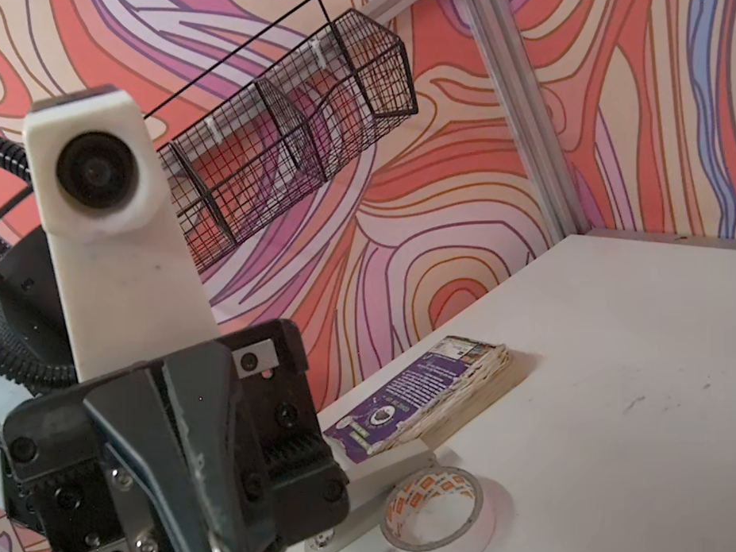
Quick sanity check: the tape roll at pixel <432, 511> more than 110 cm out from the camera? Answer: no
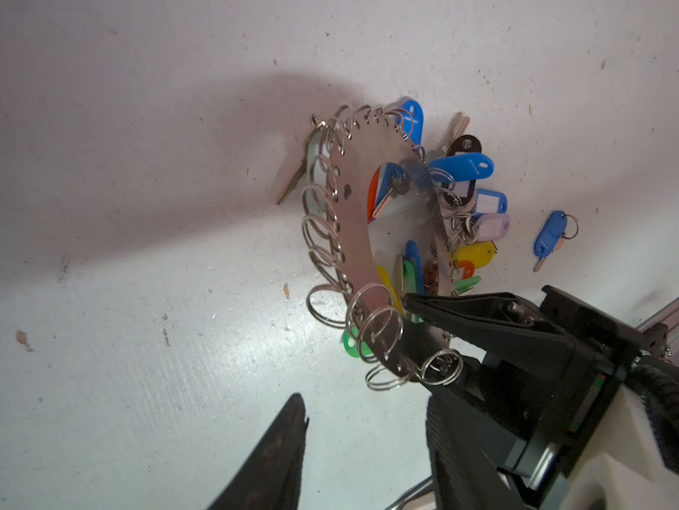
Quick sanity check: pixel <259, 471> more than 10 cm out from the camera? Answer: no
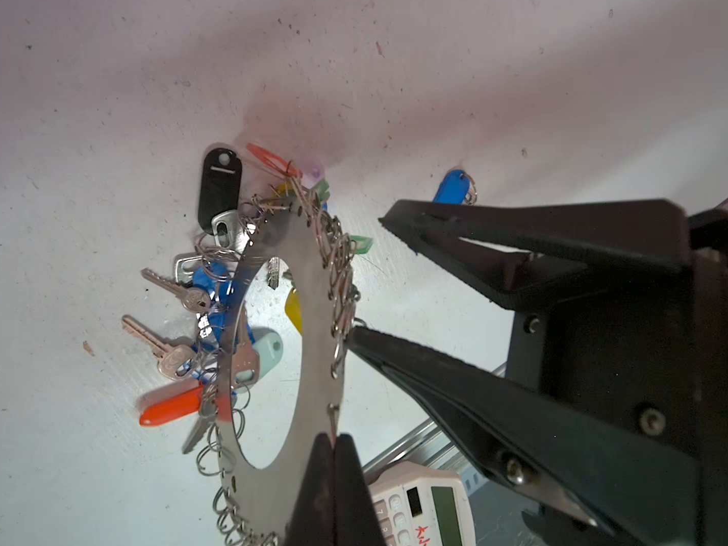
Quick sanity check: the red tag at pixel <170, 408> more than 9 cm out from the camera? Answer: yes
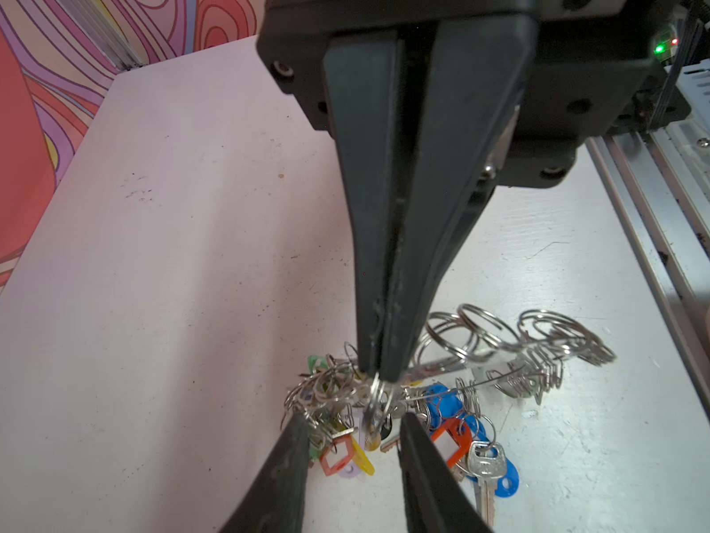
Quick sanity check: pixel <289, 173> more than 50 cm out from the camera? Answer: no
